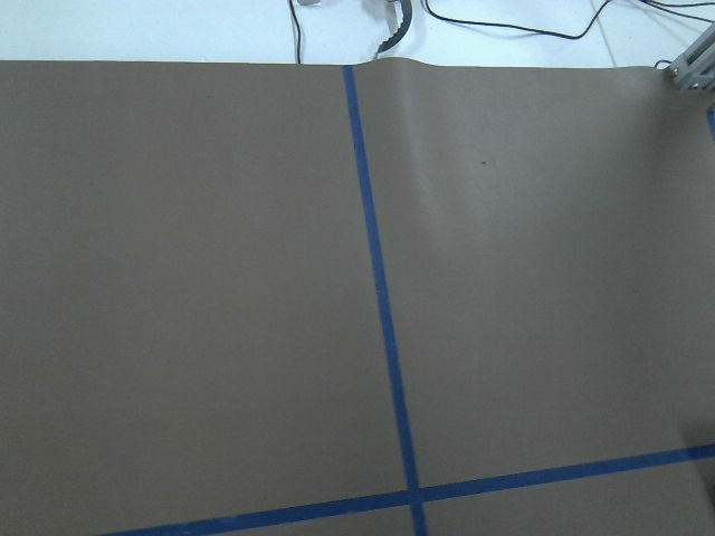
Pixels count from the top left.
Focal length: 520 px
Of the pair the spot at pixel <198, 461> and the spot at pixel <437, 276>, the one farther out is the spot at pixel <437, 276>.
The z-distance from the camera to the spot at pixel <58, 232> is 41.6 cm.
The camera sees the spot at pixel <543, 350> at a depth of 44.4 cm.
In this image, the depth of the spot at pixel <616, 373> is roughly 44.6 cm.
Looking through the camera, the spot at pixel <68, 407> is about 37.4 cm away.
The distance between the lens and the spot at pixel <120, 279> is 41.1 cm.
